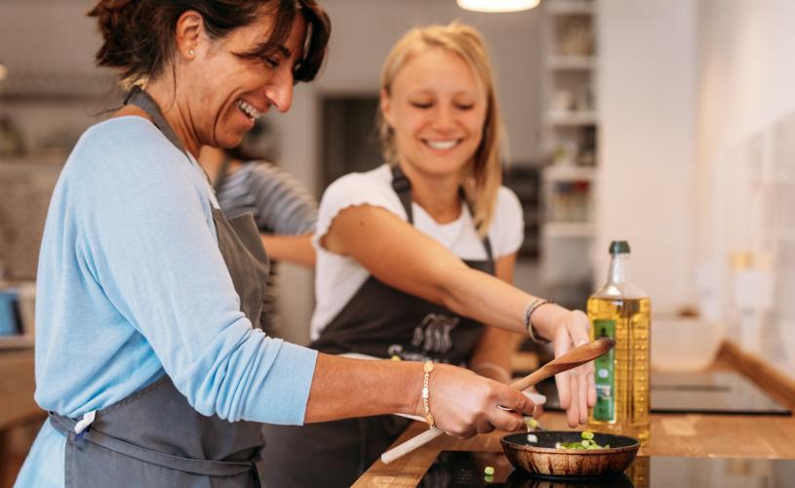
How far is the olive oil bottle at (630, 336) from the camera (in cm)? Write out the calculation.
Endpoints: (619, 240), (619, 433)
Physical span ≈ 32.0 cm
Span in pixels = 433 - 240 = 193 px
Focal length ≈ 1020 px
Depth = focal length * physical span / span in pixels = 1020 * 32.0 / 193 = 169.1 cm
